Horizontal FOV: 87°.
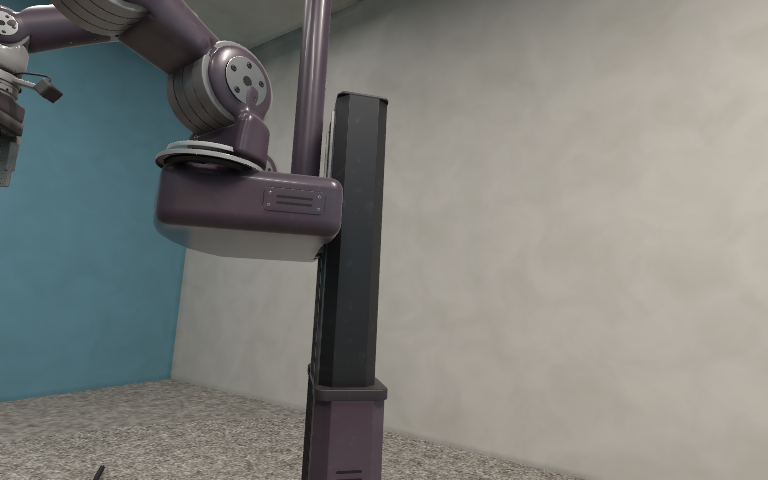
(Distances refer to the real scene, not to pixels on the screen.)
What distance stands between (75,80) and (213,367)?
3357 mm

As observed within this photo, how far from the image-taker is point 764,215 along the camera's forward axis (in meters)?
2.25

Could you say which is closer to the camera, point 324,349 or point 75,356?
point 324,349

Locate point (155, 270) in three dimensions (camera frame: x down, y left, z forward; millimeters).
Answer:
(363, 2719, 4795)

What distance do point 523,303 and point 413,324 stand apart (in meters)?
0.90

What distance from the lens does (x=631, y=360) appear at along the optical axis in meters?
2.48

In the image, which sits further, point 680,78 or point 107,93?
point 107,93

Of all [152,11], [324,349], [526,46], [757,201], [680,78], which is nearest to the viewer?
[152,11]

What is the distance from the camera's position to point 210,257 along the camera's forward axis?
4.84 m

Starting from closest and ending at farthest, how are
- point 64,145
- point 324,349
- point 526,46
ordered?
1. point 324,349
2. point 526,46
3. point 64,145

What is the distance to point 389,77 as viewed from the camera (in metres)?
3.82

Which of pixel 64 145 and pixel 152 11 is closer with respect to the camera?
pixel 152 11

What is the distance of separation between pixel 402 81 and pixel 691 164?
2.35 m

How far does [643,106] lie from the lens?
2654 millimetres

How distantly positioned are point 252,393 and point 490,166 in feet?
10.54

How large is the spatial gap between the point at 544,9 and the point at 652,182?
1.59 meters

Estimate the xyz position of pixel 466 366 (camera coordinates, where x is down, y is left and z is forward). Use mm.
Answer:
(944, -616, 3008)

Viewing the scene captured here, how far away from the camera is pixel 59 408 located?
348.1cm

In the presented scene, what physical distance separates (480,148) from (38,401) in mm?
4509

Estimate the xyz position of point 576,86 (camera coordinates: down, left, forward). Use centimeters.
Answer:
(-110.4, -138.5, 289.9)

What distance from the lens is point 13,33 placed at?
619mm

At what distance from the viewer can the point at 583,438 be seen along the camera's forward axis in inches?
100.21

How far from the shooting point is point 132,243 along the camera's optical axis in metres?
4.59
